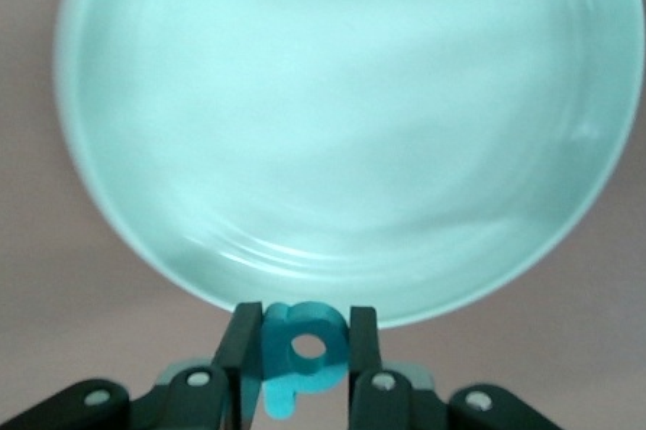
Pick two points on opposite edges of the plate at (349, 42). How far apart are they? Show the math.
Physical span ≈ 20.8 cm
Opposite edges: (55, 55), (642, 55)
Span in the image = 642 - 55 = 587 px
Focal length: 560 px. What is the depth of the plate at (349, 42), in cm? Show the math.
Distance = focal length × physical span / span in the image = 560 × 20.8 / 587 = 19.8 cm
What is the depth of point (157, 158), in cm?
21.1
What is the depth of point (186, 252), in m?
0.22
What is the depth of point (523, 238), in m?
0.23
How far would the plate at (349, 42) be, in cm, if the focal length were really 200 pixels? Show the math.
Distance = focal length × physical span / span in the image = 200 × 20.8 / 587 = 7.1 cm
